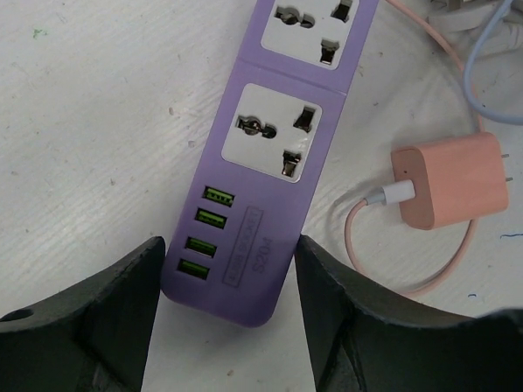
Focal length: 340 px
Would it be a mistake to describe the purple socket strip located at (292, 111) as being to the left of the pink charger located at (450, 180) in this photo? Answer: No.
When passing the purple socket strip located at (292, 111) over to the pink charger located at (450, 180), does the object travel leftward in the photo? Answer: No.
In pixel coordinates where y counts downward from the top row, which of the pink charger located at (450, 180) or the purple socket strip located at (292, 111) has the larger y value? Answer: The pink charger.
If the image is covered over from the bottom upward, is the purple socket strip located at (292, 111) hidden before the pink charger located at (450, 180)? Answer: No.
